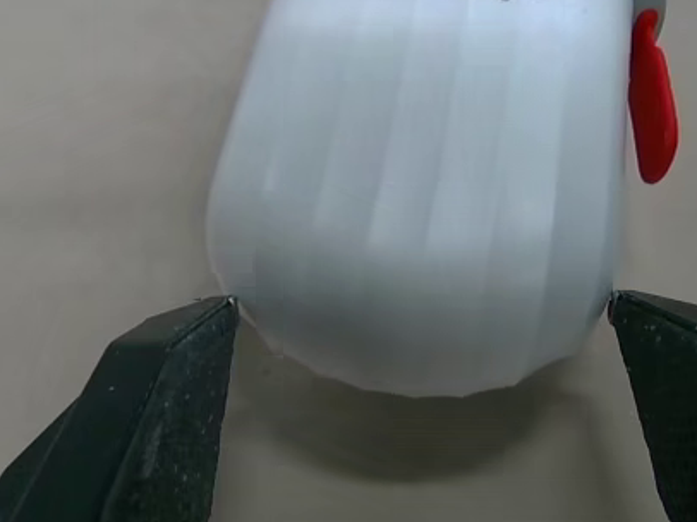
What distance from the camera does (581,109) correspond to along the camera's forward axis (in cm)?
9.6

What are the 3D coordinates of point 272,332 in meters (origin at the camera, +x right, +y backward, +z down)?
(-0.011, -0.098, 0.010)

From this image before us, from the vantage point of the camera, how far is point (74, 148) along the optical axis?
14.9 cm

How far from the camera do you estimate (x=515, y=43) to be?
0.099 metres

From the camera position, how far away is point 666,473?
0.082 metres

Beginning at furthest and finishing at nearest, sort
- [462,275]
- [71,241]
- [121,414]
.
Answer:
1. [71,241]
2. [462,275]
3. [121,414]

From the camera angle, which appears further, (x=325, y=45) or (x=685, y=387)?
(x=325, y=45)

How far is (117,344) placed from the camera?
0.075 meters

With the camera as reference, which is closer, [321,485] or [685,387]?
[685,387]

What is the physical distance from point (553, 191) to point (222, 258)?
47 mm

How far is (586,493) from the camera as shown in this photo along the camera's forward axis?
3.86 inches

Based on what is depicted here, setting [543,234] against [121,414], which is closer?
[121,414]

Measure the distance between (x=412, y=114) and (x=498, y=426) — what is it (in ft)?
0.165

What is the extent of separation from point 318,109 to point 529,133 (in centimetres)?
3.0

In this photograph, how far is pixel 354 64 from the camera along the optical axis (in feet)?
0.326

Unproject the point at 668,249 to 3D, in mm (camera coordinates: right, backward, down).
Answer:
(61, -124, -2)

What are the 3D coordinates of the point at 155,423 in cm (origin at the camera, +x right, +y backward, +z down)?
(-1.9, -6.8, 1.6)

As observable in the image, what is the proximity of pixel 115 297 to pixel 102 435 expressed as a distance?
0.226 feet

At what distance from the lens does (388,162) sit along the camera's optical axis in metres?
0.092

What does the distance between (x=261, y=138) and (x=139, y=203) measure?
53 mm

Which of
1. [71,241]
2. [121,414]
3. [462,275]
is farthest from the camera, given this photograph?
[71,241]

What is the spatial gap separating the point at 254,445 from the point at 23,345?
5.1 centimetres

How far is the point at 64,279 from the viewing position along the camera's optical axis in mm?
133
